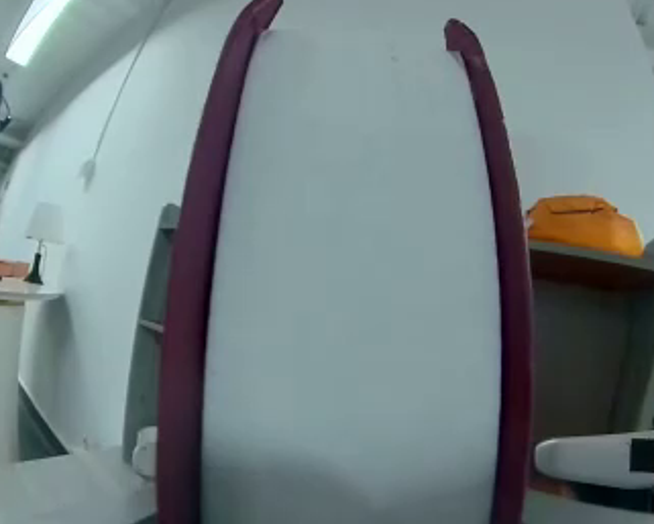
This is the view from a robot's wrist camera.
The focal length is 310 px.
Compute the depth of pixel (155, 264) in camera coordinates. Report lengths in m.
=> 0.632 m
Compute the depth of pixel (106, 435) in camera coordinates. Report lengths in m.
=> 0.776 m
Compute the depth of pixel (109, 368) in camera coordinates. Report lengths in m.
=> 0.834 m
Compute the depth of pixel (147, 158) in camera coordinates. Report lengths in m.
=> 1.016 m
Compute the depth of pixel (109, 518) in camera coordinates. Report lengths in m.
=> 0.336 m
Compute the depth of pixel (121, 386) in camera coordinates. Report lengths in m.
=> 0.784 m
